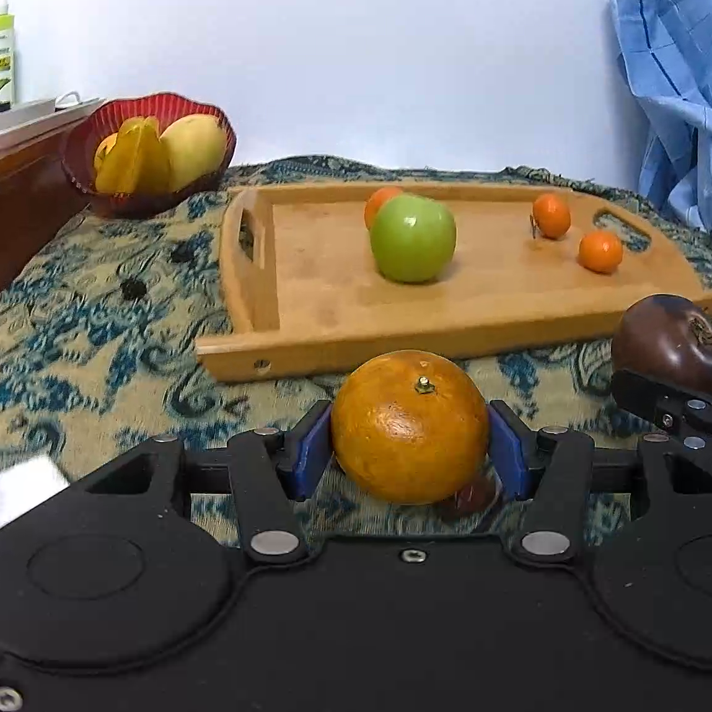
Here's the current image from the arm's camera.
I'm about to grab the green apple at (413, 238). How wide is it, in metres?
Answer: The real width of the green apple at (413, 238) is roughly 0.058 metres.
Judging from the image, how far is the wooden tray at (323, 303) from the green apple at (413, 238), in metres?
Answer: As the crow flies, the wooden tray at (323, 303) to the green apple at (413, 238) is 0.071 metres.
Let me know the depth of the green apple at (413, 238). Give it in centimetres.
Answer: The z-distance from the camera to the green apple at (413, 238) is 29.9 centimetres.
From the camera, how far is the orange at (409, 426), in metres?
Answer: The range from the camera to the orange at (409, 426) is 0.127 metres.
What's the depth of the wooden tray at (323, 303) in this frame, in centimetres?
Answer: The camera sees the wooden tray at (323, 303) at a depth of 28.8 centimetres.
